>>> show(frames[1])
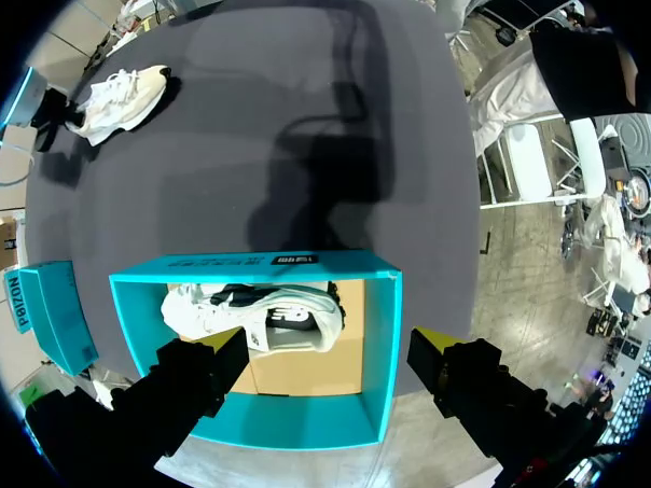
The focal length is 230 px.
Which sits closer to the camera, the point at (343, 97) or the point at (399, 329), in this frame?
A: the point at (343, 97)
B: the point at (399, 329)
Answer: B
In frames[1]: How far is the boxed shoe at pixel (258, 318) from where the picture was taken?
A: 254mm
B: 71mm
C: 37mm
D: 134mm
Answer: A
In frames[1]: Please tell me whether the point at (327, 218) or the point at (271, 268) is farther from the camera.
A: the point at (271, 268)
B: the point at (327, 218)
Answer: B
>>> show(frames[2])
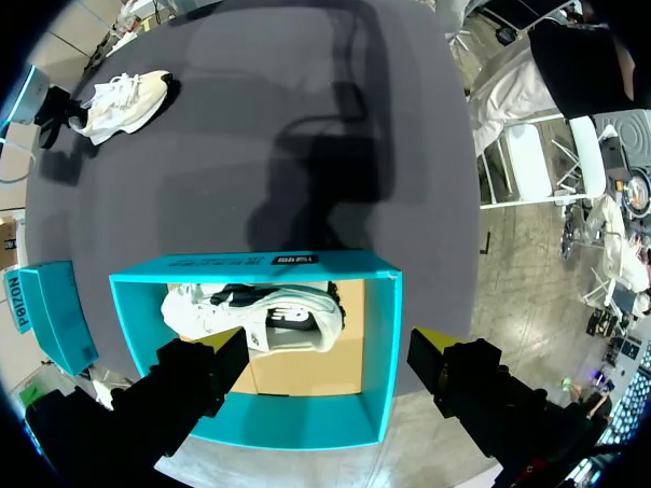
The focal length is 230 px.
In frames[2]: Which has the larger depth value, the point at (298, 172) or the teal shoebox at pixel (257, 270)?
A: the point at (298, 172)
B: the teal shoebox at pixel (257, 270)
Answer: A
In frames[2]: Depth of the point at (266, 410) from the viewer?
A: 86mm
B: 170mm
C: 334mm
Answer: C
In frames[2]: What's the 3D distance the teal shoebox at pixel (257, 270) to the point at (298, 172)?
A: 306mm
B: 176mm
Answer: B
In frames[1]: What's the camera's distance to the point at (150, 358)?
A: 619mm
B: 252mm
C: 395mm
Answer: B
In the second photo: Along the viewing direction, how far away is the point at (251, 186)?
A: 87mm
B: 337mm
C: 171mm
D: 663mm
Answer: B
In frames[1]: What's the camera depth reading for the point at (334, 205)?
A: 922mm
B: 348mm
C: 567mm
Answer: B
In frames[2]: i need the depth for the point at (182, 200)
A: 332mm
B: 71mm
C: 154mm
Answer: A
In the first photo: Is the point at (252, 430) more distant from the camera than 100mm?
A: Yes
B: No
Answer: A
